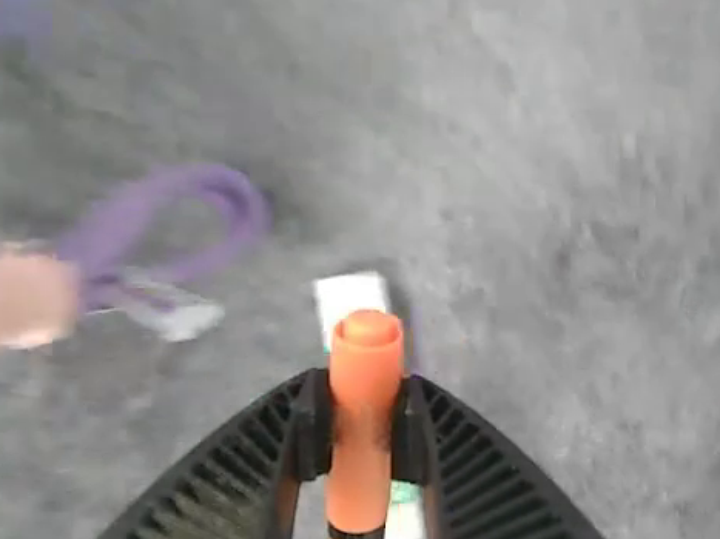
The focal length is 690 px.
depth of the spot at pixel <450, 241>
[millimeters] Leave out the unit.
218

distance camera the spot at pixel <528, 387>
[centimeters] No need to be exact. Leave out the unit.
22

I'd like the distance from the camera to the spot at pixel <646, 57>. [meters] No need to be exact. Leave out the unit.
0.21

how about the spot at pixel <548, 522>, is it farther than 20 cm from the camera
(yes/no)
no

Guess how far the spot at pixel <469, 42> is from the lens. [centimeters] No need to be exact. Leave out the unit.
22

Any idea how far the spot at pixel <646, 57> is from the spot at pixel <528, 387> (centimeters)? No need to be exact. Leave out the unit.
11

